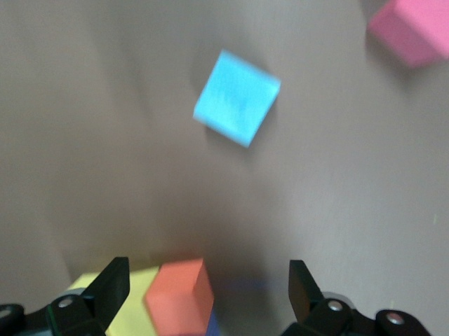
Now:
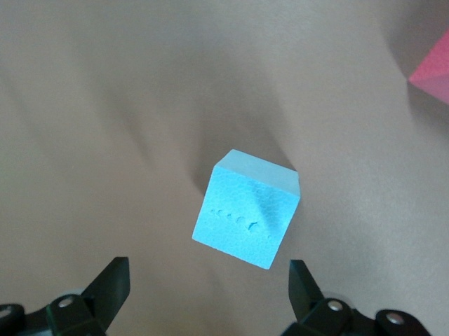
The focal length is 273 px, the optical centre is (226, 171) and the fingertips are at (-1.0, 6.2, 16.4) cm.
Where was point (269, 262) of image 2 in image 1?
[250, 135]
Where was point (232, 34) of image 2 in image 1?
out of view
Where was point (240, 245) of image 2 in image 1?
[230, 117]
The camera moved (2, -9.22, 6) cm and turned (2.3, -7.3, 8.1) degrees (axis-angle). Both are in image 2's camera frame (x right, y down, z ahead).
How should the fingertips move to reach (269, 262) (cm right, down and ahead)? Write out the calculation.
Match in image 1: (250, 135)
Lens distortion: small
Corrected for the turn = (250, 135) rotated by (-2.3, 7.3, -8.1) degrees = (281, 140)
Shift in y = 140 - 262 = -122 px
Pixels from centre = 140 - 171 = -31 px
Depth = (focal length × move down - pixels from centre × move ahead) / shift = (273 × (-9.22) - (-31) × 6) / (-122) = (-2517.06 - (-186)) / (-122) = -2331.06 / (-122) = 19.1 cm
Right of the camera = (x - centre x) × depth / focal length = (269 - 226) × 19.1 / 273 = 3.0 cm
Down from the camera = (y - centre y) × depth / focal length = (262 - 171) × 19.1 / 273 = 6.4 cm
Offset = (right, down, depth) - fingertips = (3.0, 6.4, 19.1) - (-1.0, 6.2, 16.4) = (4.0, 0.2, 2.7) cm
Between the fingers? no
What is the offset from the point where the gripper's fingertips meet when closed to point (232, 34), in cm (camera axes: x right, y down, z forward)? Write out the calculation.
Match in image 1: out of view, so can't triangulate
Estimated depth ≈ 21.4 cm
Right of the camera = (x - centre x) × depth / focal length = (232 - 226) × 21.4 / 273 = 0.5 cm
Down from the camera = (y - centre y) × depth / focal length = (34 - 171) × 21.4 / 273 = -10.7 cm
Offset = (right, down, depth) - fingertips = (0.5, -10.7, 21.4) - (-1.0, 6.2, 16.4) = (1.5, -16.9, 5.0) cm
Between the fingers? no
